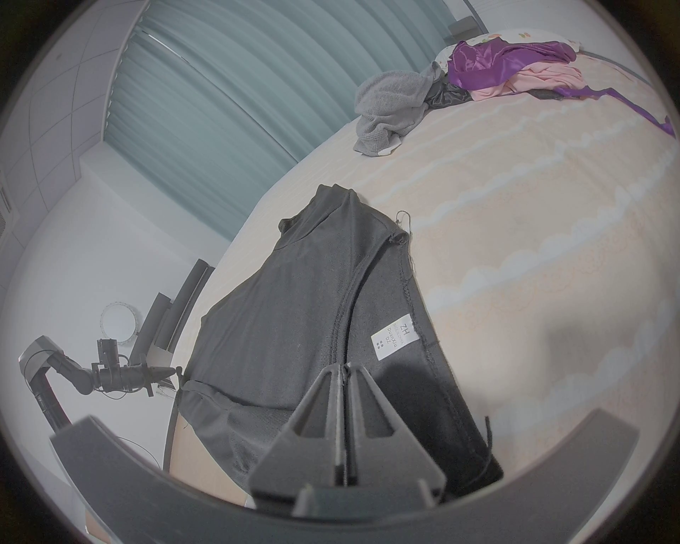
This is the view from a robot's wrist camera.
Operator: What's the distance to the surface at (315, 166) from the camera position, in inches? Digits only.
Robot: 25
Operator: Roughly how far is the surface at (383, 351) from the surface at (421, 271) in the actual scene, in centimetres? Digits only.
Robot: 6
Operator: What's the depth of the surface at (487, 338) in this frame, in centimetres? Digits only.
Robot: 8
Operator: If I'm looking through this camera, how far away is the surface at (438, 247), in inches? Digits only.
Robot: 5
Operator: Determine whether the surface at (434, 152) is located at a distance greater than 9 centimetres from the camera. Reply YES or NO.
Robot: YES
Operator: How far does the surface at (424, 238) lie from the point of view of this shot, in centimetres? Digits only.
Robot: 14
